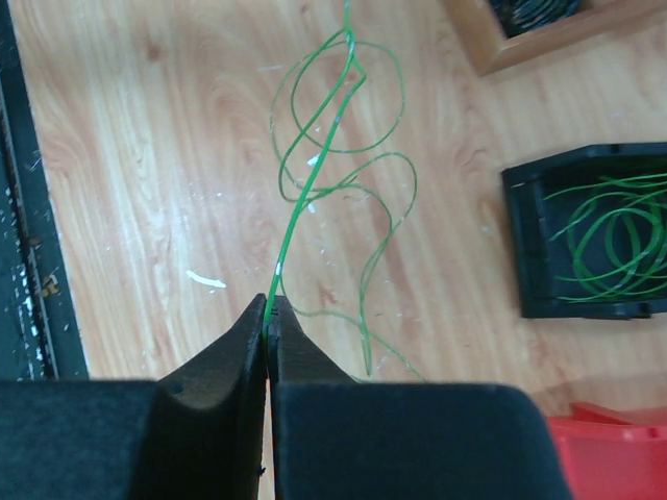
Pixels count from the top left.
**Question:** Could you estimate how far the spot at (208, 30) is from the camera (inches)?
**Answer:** 15.5 inches

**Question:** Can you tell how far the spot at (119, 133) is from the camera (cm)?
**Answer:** 37.1 centimeters

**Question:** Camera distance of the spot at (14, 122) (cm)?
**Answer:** 36.4 centimeters

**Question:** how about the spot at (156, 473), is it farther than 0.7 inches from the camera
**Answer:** yes

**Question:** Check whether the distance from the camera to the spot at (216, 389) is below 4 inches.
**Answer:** yes

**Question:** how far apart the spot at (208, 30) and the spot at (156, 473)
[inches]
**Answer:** 16.9 inches

